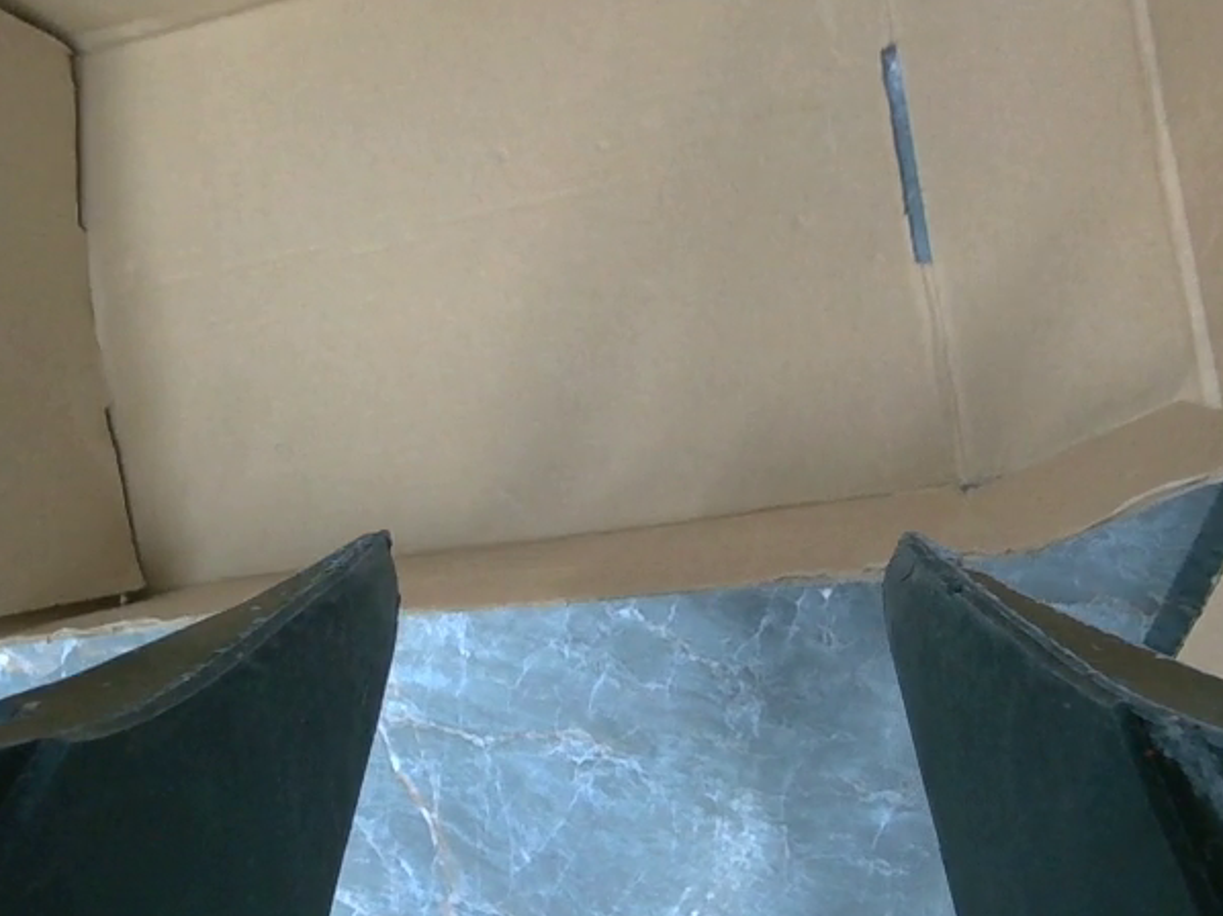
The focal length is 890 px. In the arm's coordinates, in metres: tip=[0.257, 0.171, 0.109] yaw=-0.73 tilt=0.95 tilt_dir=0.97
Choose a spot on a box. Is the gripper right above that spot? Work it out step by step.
Box: at (637, 272)
Where the gripper would land: (702, 528)
Gap right in the picture ≈ -0.019 m
Gap up in the picture ≈ 0.073 m
Picture right, in the arm's axes = (cos(yaw), sin(yaw)) = (cos(-0.73), sin(-0.73)) = (0.745, -0.667)
Picture up, in the arm's axes = (-sin(yaw), cos(yaw)) = (0.667, 0.745)
Move = gap right * picture right + gap up * picture up = -0.019 * (0.745, -0.667) + 0.073 * (0.667, 0.745) = (0.035, 0.067) m
Goal = tip + move = (0.257, 0.171) + (0.035, 0.067) = (0.292, 0.238) m
Length of the move = sqrt(0.035^2 + 0.067^2) = 0.076 m
Lined up (within 0.02 m)? 0.076 >= 0.02, so no
